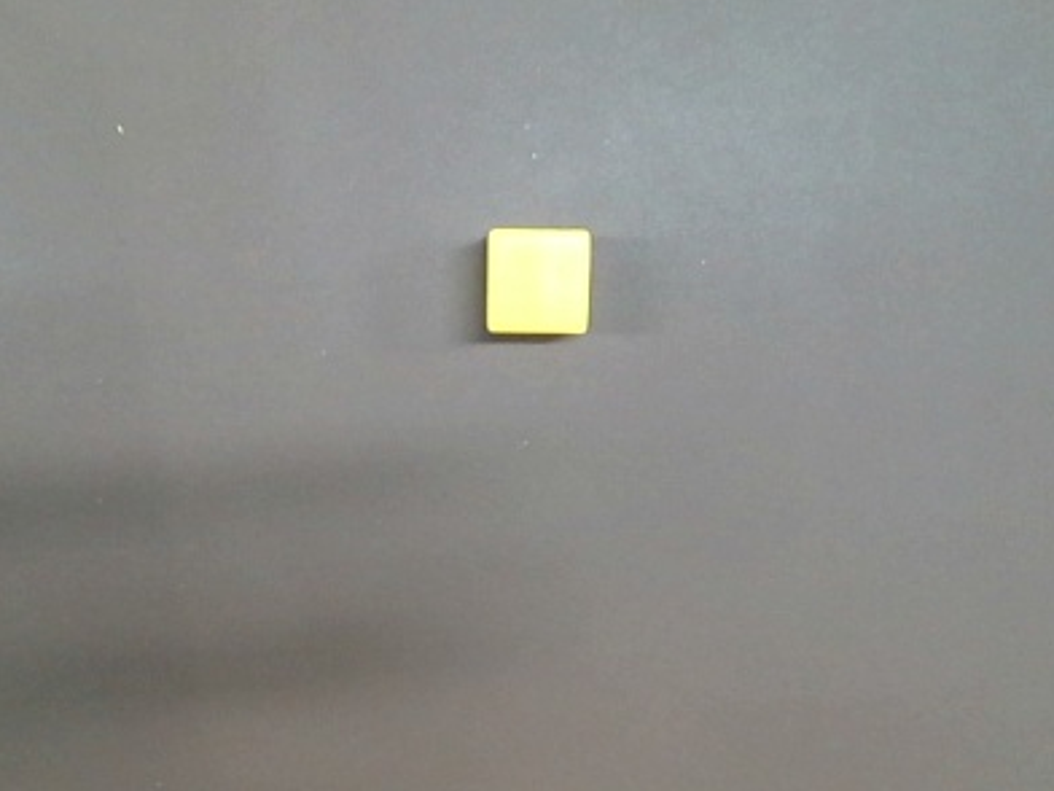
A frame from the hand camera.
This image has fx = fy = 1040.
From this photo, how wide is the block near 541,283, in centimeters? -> 5.2 cm
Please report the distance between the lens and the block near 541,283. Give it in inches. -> 20.3 in
